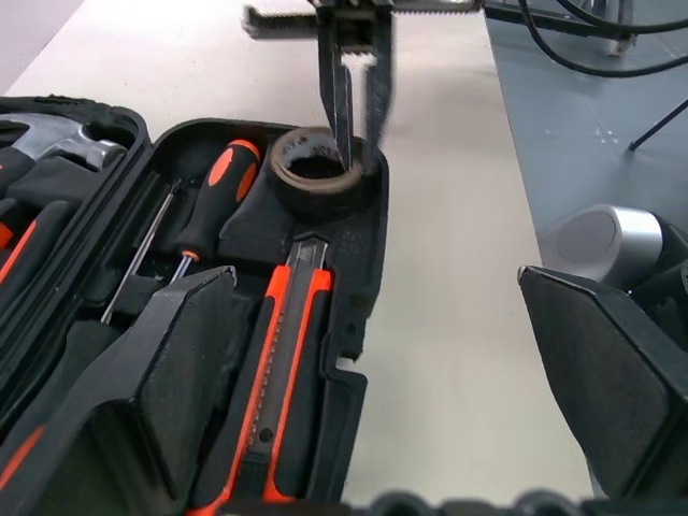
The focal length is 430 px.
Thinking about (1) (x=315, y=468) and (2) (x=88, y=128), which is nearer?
(1) (x=315, y=468)

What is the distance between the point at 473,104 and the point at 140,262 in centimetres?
24.8

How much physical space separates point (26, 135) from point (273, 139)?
15.8cm

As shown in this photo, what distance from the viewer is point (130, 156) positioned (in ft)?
0.795

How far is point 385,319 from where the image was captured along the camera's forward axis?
212 mm

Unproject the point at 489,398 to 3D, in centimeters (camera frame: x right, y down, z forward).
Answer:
(6.4, 6.2, 18.7)

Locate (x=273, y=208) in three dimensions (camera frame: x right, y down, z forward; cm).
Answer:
(-3.8, -2.8, 22.7)

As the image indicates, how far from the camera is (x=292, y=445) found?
0.525 feet

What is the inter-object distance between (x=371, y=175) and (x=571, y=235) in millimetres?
266

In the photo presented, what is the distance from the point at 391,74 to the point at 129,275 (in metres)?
0.167

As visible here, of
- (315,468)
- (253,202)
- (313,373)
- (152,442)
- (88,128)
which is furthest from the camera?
(88,128)

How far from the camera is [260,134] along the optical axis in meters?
0.257

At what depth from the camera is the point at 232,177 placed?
0.238m

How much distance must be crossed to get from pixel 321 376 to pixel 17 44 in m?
0.417

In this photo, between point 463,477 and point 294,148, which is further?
point 294,148

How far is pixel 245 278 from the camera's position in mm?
214

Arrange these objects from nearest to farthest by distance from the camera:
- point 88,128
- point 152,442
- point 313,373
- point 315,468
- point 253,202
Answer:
point 152,442 → point 315,468 → point 313,373 → point 253,202 → point 88,128

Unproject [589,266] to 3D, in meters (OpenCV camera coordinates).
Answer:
(0.220, 0.006, 0.377)

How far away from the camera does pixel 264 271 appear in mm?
215

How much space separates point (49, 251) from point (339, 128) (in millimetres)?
160

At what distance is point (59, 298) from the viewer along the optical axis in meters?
0.189

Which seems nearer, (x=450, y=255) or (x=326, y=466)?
(x=326, y=466)

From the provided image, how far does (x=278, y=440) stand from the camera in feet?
0.524
